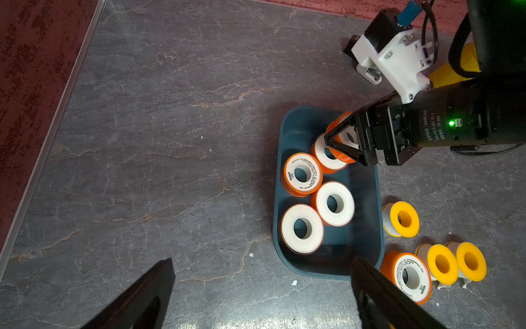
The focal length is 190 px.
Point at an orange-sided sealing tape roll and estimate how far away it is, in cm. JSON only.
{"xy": [302, 161], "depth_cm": 33.0}
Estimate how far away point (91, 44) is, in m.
0.37
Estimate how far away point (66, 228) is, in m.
0.27
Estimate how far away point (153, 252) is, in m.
0.28
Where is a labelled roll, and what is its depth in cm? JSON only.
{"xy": [305, 244], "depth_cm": 28.4}
